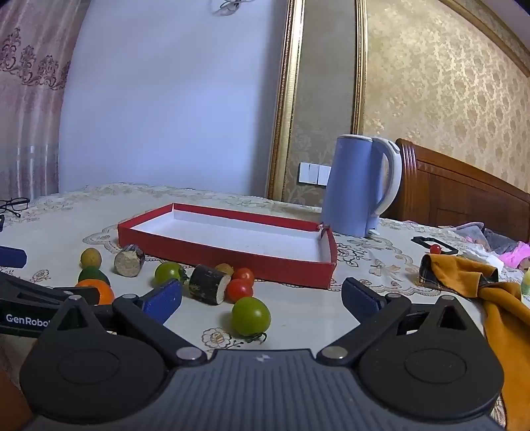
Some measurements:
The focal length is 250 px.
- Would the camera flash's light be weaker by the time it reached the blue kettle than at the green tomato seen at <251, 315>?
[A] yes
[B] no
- A
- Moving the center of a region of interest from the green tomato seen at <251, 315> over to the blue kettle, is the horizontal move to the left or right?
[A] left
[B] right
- B
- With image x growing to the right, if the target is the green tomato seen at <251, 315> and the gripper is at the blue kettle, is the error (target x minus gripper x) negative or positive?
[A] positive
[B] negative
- B
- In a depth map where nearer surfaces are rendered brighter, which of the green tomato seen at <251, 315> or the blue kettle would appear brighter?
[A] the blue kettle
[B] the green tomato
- B
